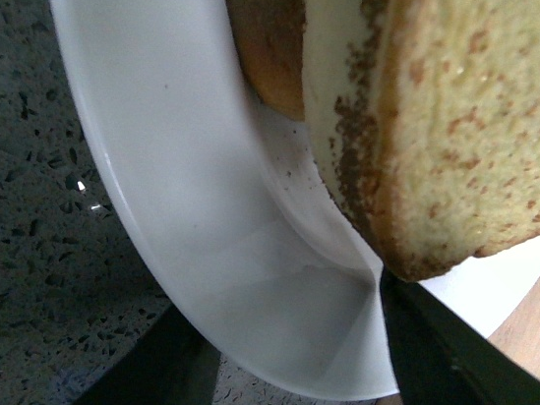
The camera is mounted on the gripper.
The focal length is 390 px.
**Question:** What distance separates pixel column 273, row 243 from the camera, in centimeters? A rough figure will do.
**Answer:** 8 cm

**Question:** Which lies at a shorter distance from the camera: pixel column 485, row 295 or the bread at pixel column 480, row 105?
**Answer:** the bread at pixel column 480, row 105

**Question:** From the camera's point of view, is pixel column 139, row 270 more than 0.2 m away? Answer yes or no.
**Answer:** no

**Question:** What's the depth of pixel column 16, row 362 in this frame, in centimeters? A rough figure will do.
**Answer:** 8 cm

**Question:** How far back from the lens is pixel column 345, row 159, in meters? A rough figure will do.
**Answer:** 0.05 m

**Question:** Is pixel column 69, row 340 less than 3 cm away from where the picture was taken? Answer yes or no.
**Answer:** no

